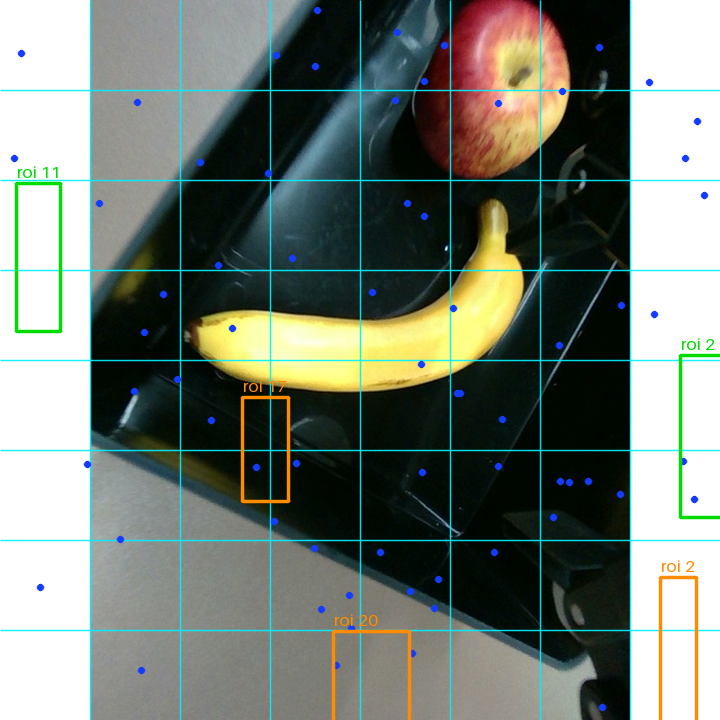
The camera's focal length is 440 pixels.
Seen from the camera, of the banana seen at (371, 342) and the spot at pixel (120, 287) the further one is the banana seen at (371, 342).
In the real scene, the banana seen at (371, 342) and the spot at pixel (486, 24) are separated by 156 millimetres, point to point.
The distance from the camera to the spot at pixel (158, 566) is 232 millimetres.
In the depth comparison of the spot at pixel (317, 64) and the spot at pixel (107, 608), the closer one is the spot at pixel (317, 64).
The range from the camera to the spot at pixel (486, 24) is 198 millimetres.
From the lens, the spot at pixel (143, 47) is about 212 millimetres away.
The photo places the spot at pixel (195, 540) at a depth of 236 millimetres.
